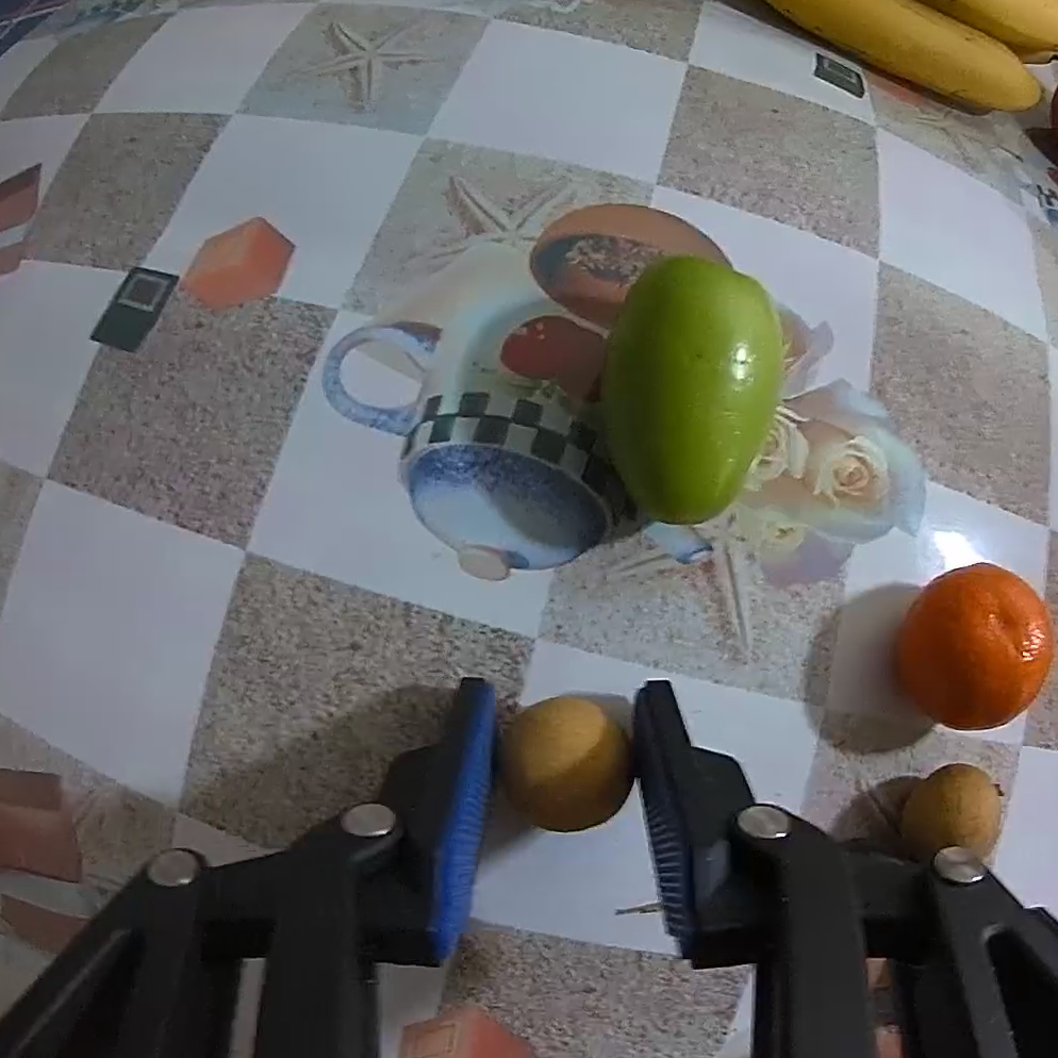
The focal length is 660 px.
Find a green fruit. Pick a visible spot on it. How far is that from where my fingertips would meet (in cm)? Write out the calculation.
Where the fingertips would meet: at (555, 695), depth ≈ 13.1 cm
Green fruit: at (695, 387), depth ≈ 11.4 cm
Ahead = object depth - fingertip depth = 11.4 - 13.1 = -1.7 cm
Right of the fingertips ≈ 2.5 cm
Down from the fingertips ≈ -5.9 cm
Total distance = √(ahead² + right² + down²) = √((-1.7)² + 2.5² + (-5.9)²) = 6.6 cm
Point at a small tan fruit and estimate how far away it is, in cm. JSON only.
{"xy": [565, 762], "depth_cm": 10.9}
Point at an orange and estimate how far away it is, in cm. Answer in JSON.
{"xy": [975, 647], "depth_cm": 11.1}
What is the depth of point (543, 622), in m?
0.14
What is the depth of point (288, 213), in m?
0.15
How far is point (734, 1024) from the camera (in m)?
0.12
